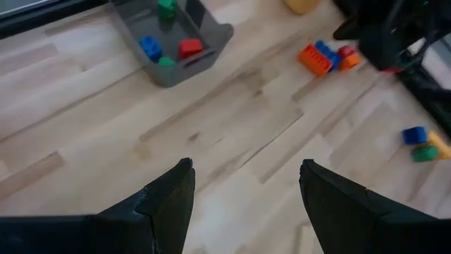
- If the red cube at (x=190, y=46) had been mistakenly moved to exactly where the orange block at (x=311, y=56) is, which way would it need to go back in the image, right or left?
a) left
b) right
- a) left
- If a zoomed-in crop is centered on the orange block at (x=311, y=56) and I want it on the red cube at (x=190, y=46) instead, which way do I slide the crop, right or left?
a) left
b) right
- a) left
